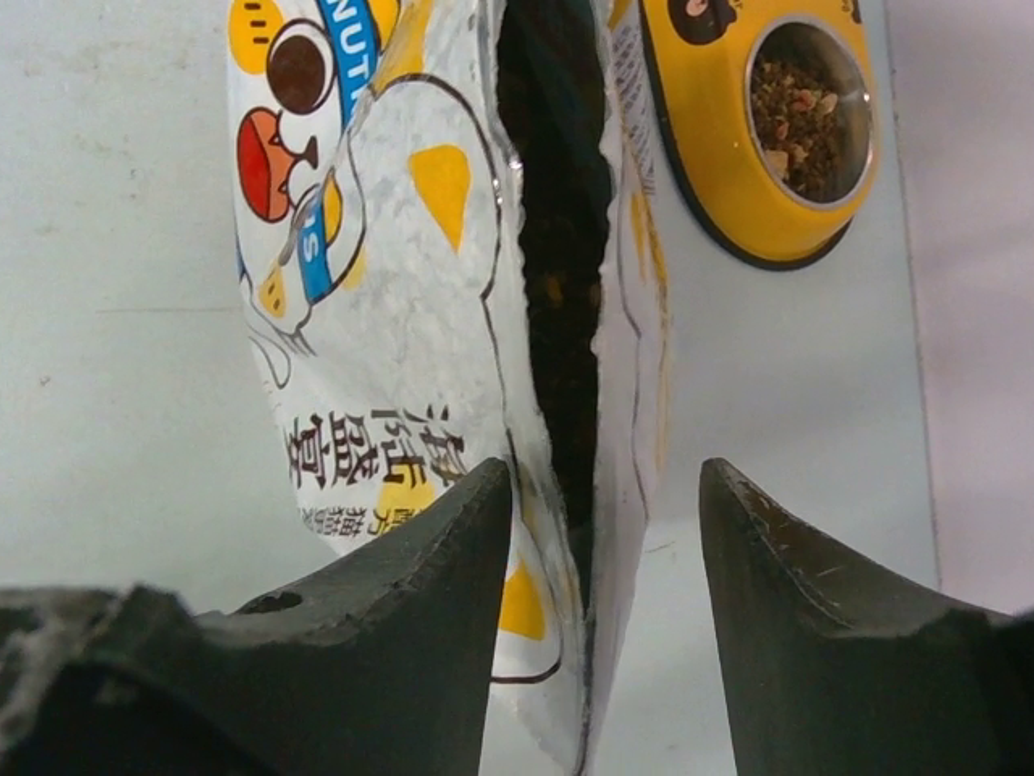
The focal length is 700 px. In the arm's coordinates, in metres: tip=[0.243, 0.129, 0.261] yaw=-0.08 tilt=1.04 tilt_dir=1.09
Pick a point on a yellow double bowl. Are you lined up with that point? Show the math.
Yellow double bowl: pixel (777, 230)
Going straight down, the gripper lands at: (340, 439)
Offset right in the image ~ 0.297 m
Offset up in the image ~ 0.145 m
Image right, in the arm's axes = (cos(yaw), sin(yaw)) = (cos(-0.08), sin(-0.08)) = (0.997, -0.080)
Image up, in the arm's axes = (-sin(yaw), cos(yaw)) = (0.080, 0.997)
Move = offset right * image right + offset up * image up = 0.297 * (0.997, -0.080) + 0.145 * (0.080, 0.997) = (0.308, 0.121) m
Goal = tip + move = (0.243, 0.129) + (0.308, 0.121) = (0.551, 0.250) m
Distance to move = sqrt(0.308**2 + 0.121**2) = 0.331 m
Lined up (within 0.02 m)? 0.331 >= 0.02, so no
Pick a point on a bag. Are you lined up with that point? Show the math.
Bag: pixel (449, 246)
Going straight down, the gripper lands at: (340, 439)
Offset right in the image ~ -0.032 m (as if seen from straight overhead; perspective puts the point's pixel right of the landing spot)
Offset up in the image ~ 0.047 m
Image right, in the arm's axes = (cos(yaw), sin(yaw)) = (cos(-0.08), sin(-0.08)) = (0.997, -0.080)
Image up, in the arm's axes = (-sin(yaw), cos(yaw)) = (0.080, 0.997)
Move = offset right * image right + offset up * image up = -0.032 * (0.997, -0.080) + 0.047 * (0.080, 0.997) = (-0.028, 0.049) m
Goal = tip + move = (0.243, 0.129) + (-0.028, 0.049) = (0.215, 0.178) m
Distance to move = sqrt((-0.028)**2 + 0.049**2) = 0.056 m
Lined up (within 0.02 m)? 0.056 >= 0.02, so no
